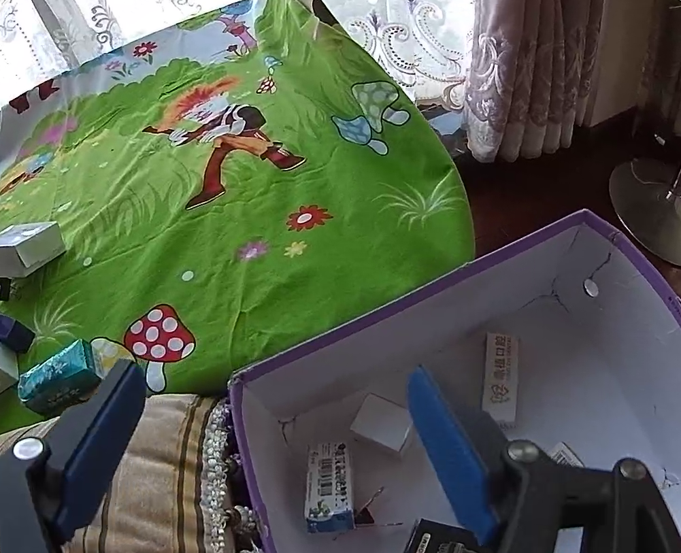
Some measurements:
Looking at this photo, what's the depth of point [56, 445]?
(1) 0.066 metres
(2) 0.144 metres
1

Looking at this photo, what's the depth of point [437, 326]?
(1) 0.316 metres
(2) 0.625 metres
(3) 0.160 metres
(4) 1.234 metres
1

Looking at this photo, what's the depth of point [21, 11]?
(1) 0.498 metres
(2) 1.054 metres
1

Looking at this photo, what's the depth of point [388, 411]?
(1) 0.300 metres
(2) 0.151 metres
1

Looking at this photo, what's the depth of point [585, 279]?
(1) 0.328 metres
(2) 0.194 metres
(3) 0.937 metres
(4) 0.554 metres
1

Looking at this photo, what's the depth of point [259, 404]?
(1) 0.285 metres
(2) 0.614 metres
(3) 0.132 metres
1

